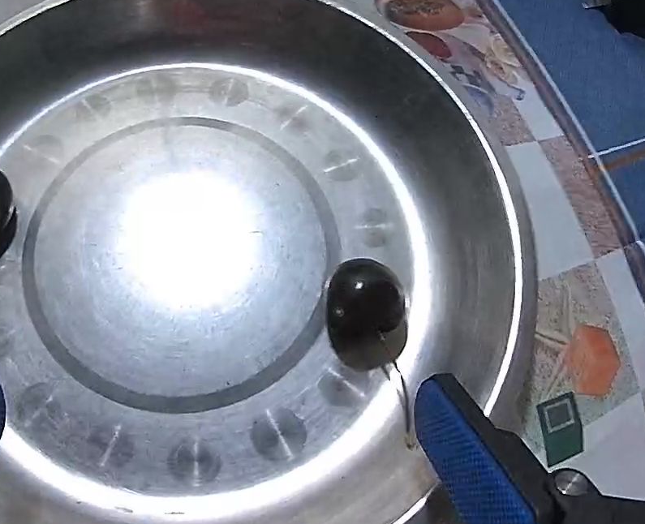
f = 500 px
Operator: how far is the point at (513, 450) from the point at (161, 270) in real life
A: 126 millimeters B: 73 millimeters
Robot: A
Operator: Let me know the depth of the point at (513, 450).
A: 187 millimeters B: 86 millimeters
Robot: B
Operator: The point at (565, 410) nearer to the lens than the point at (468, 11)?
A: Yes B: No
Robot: A
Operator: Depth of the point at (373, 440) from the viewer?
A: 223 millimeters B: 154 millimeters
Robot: B
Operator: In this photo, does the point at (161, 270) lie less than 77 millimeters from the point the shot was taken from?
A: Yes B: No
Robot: B
